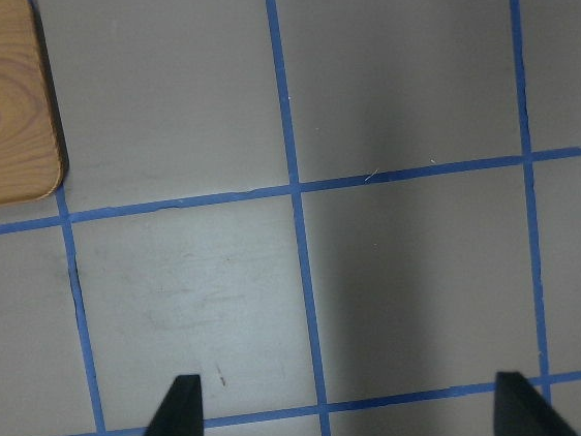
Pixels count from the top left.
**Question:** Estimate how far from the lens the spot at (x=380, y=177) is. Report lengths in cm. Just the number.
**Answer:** 48.8

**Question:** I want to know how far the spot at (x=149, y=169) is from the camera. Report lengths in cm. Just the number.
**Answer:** 49.6

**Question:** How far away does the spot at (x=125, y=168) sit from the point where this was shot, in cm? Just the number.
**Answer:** 49.7

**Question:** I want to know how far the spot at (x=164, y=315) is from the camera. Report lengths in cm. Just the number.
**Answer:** 51.2

